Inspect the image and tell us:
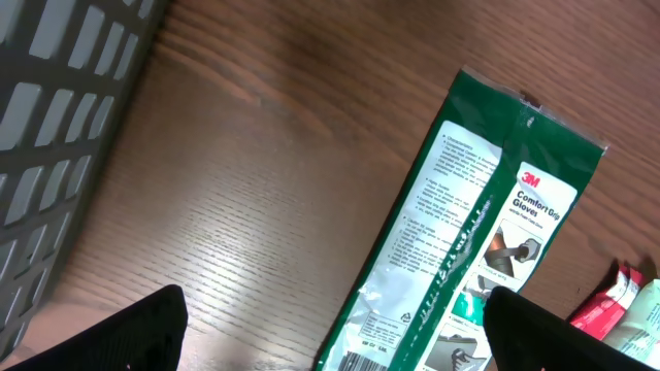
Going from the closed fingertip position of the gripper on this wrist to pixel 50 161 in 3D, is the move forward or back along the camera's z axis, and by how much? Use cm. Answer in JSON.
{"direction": "forward", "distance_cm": 6.0}

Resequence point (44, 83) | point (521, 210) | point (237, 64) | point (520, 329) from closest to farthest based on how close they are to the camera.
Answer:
1. point (520, 329)
2. point (44, 83)
3. point (237, 64)
4. point (521, 210)

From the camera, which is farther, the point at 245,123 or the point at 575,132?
the point at 575,132

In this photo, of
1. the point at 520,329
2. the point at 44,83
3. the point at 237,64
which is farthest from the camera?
the point at 237,64

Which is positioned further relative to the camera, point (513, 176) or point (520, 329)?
point (513, 176)

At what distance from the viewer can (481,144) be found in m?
0.255

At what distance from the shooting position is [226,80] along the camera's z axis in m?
0.239

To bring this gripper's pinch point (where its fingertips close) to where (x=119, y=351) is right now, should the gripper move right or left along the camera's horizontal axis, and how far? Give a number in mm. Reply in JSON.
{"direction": "left", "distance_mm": 43}

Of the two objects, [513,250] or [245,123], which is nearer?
[245,123]

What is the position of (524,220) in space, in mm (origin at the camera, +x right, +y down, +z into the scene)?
(151, 27, 263)

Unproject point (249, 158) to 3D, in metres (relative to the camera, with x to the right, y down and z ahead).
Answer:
(-0.062, -0.021, 0.248)

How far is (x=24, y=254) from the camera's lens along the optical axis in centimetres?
16.9

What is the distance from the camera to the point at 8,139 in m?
0.121

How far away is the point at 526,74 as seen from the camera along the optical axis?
0.262 metres

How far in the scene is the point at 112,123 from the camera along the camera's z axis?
8.71 inches

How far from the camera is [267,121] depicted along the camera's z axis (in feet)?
0.808

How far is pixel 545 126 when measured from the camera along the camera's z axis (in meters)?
0.262

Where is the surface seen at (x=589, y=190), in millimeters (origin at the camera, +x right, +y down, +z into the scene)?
(218, 3, 282)

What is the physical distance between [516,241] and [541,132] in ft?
0.291

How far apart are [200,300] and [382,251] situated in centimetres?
14.6

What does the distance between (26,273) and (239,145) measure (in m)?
0.142

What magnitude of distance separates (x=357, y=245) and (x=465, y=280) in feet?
0.296

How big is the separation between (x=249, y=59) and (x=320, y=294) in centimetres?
18.7

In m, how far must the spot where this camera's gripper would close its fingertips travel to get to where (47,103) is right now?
0.139

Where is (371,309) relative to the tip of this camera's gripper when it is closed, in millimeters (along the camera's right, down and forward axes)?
(32, 64, 169)

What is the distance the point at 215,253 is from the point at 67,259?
10.6 centimetres

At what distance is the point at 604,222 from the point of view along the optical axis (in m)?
0.288
